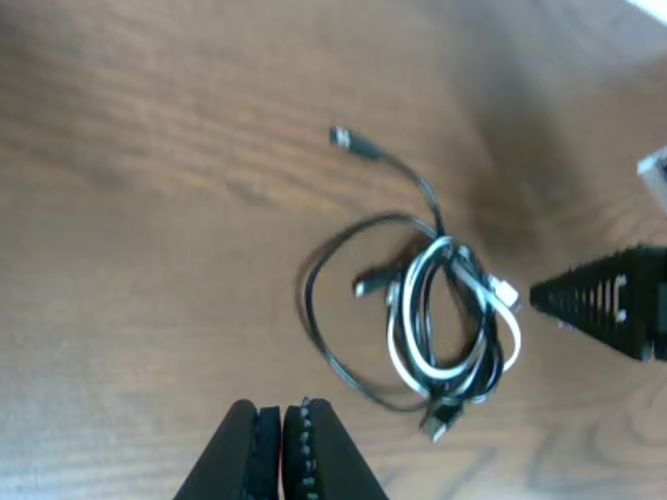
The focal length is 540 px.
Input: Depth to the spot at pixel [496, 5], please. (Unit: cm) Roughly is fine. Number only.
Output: 56
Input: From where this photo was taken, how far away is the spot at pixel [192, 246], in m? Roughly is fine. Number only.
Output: 0.31
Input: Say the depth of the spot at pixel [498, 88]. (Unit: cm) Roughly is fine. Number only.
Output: 54
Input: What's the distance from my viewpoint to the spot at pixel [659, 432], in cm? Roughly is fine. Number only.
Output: 62
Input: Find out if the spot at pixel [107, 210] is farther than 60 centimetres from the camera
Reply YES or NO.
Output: NO
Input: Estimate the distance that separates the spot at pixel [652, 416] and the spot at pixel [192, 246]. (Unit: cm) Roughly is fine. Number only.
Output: 56
